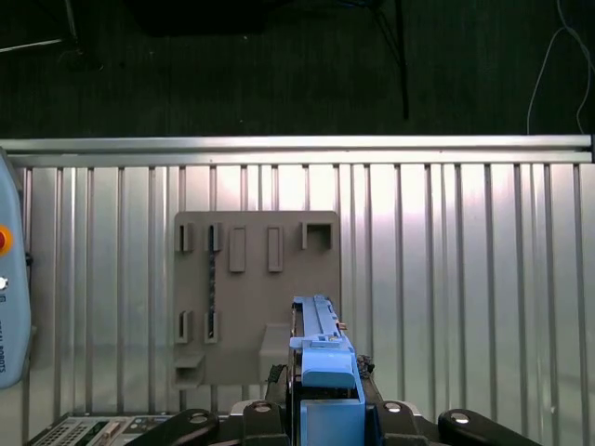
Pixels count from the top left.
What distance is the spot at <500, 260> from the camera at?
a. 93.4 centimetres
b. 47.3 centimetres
b
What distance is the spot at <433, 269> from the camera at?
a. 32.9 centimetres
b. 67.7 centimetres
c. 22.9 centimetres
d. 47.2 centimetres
d
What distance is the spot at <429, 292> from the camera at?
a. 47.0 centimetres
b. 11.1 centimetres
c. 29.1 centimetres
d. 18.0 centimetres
a
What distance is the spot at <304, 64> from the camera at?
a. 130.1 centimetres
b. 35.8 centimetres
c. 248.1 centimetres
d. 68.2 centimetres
a
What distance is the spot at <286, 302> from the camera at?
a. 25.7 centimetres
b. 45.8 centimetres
b
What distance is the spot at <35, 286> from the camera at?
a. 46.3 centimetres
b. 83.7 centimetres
a
